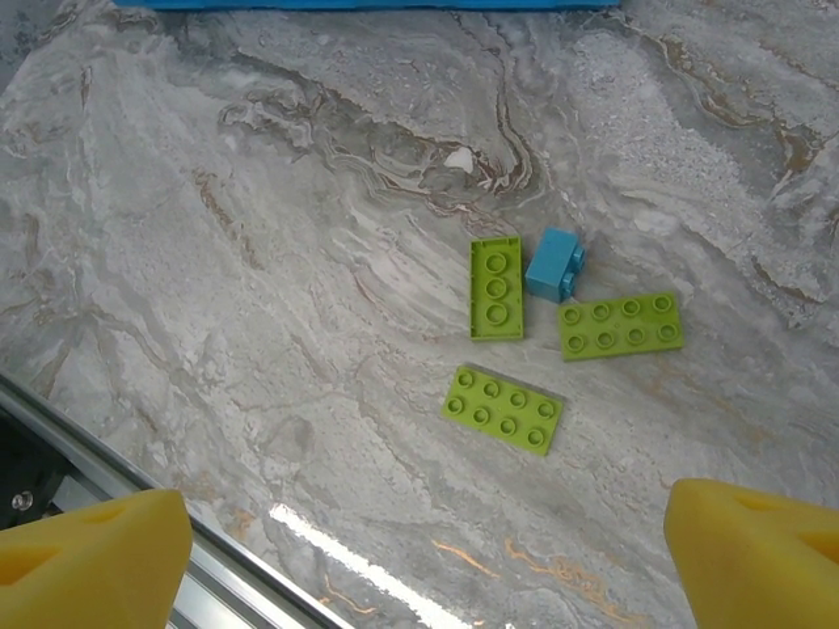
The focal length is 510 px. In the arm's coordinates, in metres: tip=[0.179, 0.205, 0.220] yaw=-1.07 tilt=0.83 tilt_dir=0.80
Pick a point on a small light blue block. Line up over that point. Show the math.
Small light blue block: at (553, 262)
Where the gripper would land: (540, 499)
Gap right in the picture ≈ 0.022 m
Gap up in the picture ≈ 0.123 m
Picture right, in the arm's axes = (cos(yaw), sin(yaw)) = (cos(-1.07), sin(-1.07)) = (0.480, -0.877)
Picture up, in the arm's axes = (-sin(yaw), cos(yaw)) = (0.877, 0.480)
Move = gap right × picture right + gap up × picture up = 0.022 × (0.480, -0.877) + 0.123 × (0.877, 0.480) = (0.118, 0.040) m
New position = tip + move = (0.179, 0.205) + (0.118, 0.040) = (0.297, 0.245) m
Distance to move = √(0.118² + 0.040²) = 0.125 m
Lined up already (within 0.02 m)? 0.125 ≥ 0.02, so no
